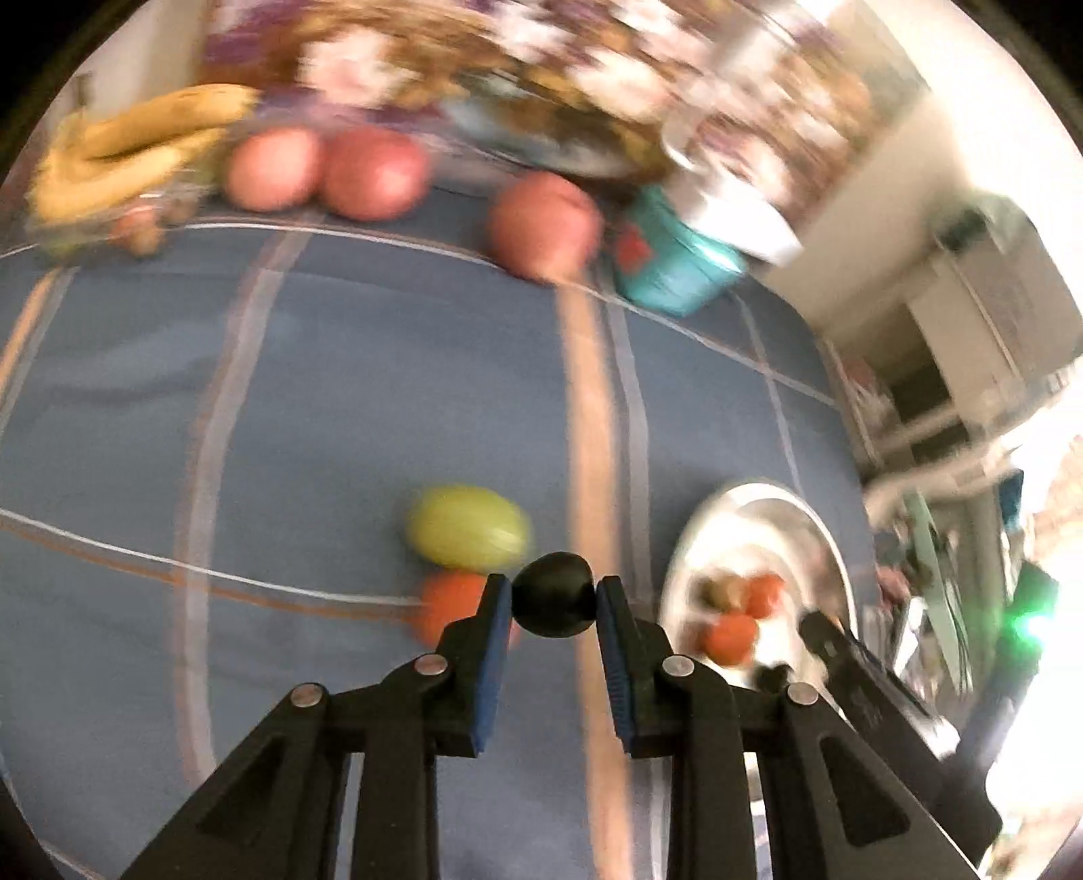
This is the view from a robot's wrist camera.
What's the real length of the green fruit located at (460, 526), longest dimension? Probably 5.3 cm.
teleop here, will the green fruit located at (460, 526) fit between the pads at 9 cm open? Reply YES or NO. YES
